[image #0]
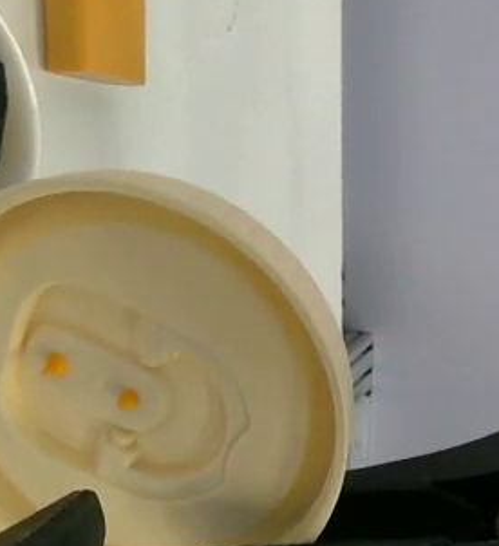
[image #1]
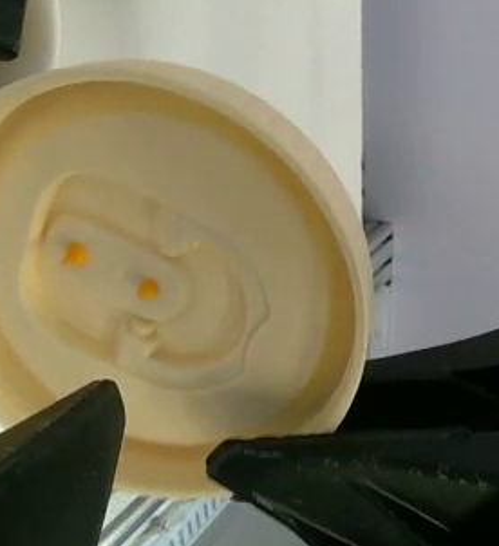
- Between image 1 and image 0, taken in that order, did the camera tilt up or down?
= up
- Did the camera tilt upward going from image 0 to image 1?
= no
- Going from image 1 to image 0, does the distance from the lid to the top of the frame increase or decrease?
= increase
